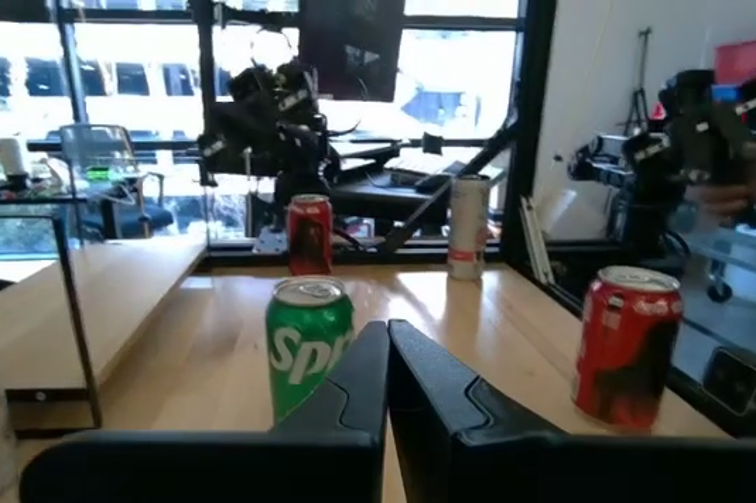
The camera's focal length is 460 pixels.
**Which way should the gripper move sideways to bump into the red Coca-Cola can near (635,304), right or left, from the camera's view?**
right

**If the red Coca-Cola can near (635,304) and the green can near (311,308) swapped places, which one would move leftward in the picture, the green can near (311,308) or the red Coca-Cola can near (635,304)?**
the red Coca-Cola can

